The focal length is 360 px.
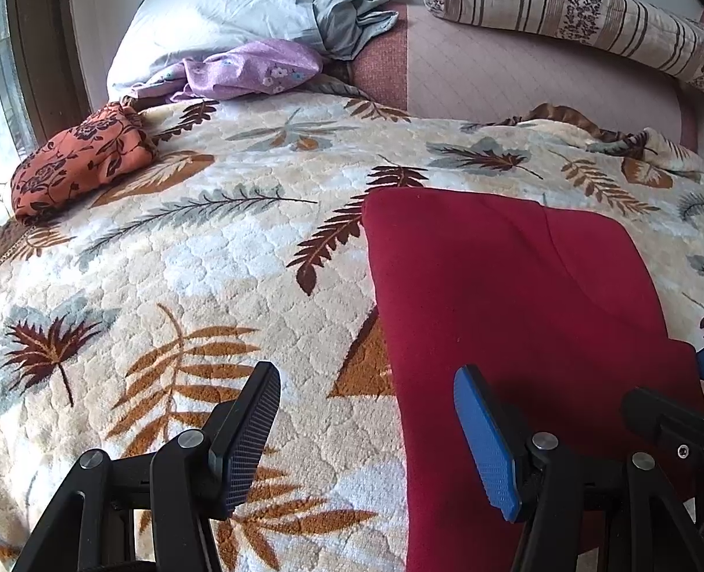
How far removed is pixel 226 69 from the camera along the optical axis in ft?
1.56

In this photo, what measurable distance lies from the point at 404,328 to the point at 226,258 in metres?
0.18

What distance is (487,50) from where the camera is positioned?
0.50 m

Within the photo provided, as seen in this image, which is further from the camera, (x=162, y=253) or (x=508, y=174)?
(x=508, y=174)

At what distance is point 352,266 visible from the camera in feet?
0.92

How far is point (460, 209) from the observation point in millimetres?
247

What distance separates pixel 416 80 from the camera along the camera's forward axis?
1.769 feet

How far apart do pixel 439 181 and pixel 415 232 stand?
0.584 ft

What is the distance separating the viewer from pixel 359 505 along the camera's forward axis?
0.499 ft

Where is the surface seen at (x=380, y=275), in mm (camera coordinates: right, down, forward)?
(17, -6, 211)

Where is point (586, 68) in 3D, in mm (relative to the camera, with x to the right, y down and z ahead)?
(436, -411, 474)

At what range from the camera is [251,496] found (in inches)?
6.02

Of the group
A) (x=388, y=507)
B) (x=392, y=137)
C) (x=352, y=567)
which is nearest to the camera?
(x=352, y=567)

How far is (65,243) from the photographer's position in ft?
1.02

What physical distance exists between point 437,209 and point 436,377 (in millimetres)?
136

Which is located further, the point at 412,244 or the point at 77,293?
the point at 77,293

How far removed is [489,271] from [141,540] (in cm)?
24.4

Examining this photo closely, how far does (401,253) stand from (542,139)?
45.0 cm

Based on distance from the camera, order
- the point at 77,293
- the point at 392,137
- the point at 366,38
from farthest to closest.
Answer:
1. the point at 366,38
2. the point at 392,137
3. the point at 77,293

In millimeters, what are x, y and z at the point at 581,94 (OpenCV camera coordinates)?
(422, -357, 496)

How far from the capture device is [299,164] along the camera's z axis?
0.39m

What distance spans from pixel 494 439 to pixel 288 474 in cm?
12.3

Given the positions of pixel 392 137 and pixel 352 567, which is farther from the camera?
pixel 392 137
